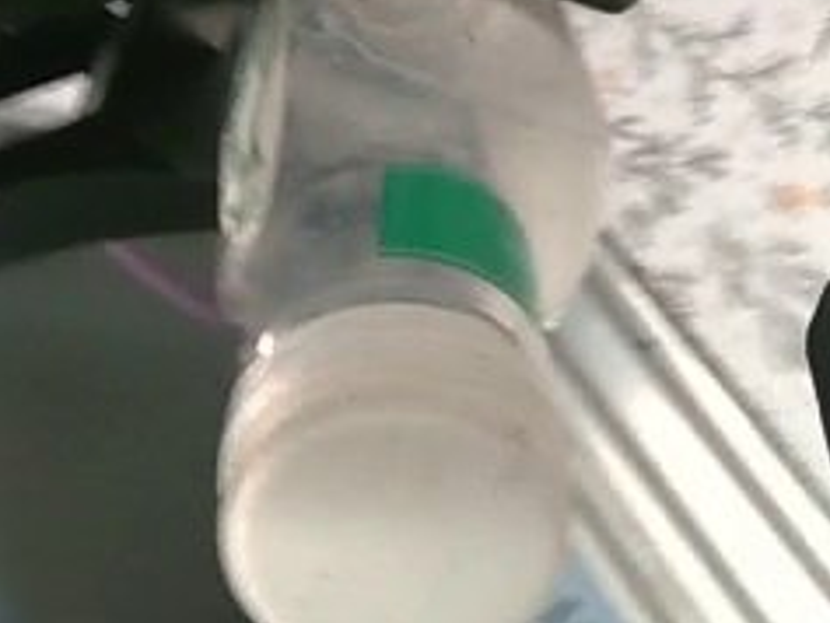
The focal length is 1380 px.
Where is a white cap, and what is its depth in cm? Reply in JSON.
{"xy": [397, 449], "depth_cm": 14.9}
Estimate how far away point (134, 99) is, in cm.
28.1
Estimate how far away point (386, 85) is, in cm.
21.5
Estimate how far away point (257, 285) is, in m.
0.20
